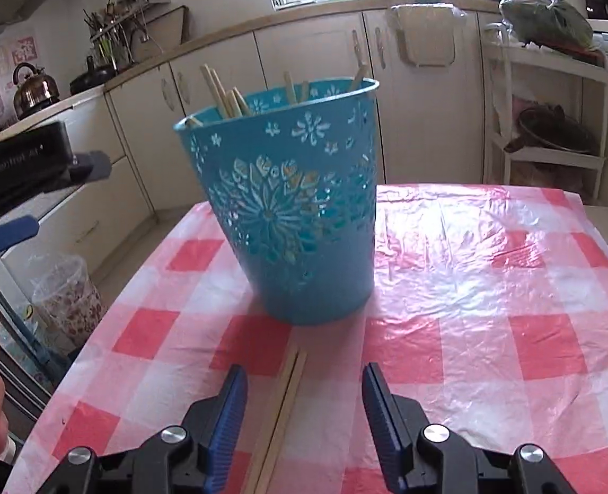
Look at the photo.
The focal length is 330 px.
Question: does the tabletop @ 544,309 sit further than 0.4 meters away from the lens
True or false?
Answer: False

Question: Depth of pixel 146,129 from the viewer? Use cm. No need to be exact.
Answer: 126 centimeters

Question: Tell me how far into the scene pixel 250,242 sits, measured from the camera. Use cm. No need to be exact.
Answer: 20 centimeters

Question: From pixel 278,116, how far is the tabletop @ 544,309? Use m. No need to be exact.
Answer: 0.23 meters

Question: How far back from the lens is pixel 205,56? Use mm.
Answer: 1037 millimeters

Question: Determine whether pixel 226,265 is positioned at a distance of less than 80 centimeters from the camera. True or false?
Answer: True

